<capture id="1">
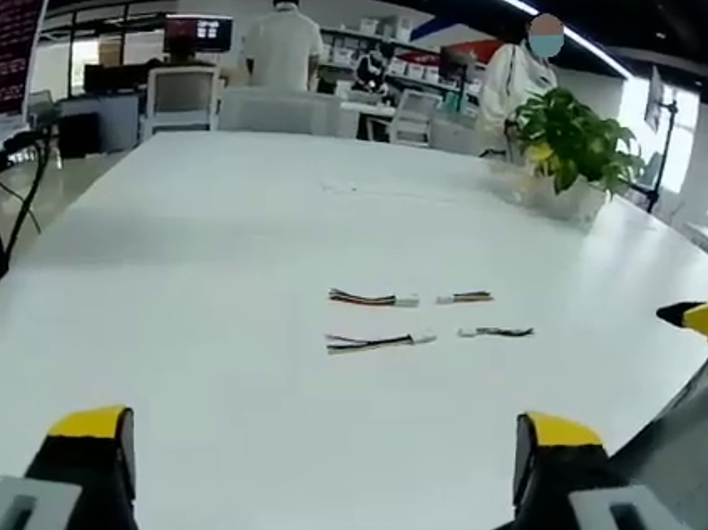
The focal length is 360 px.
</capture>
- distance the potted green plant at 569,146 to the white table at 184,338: 86.8 cm.
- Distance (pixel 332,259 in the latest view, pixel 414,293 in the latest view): 10.5 cm.
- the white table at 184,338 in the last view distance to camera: 26.0 cm.
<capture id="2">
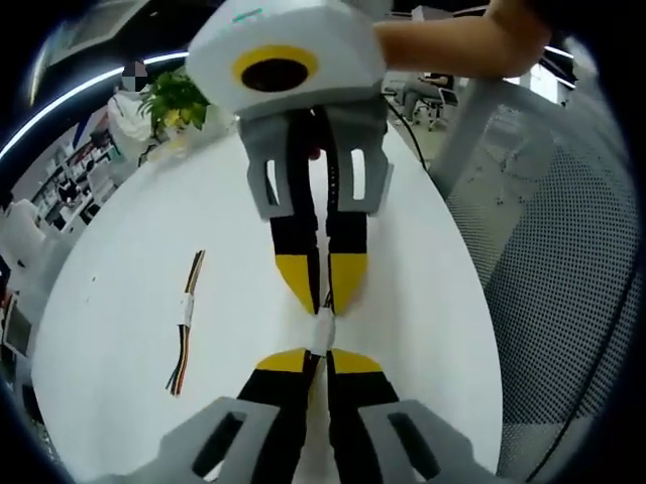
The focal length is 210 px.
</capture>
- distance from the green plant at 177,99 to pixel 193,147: 18.4 cm.
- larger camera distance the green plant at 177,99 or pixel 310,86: The green plant at 177,99.
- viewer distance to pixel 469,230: 19.1 cm.
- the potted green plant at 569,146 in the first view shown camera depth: 70.5 cm.
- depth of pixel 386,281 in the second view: 16.4 cm.
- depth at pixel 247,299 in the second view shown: 17.2 cm.
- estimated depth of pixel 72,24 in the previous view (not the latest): 298.8 cm.
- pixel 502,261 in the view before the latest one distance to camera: 49.3 cm.
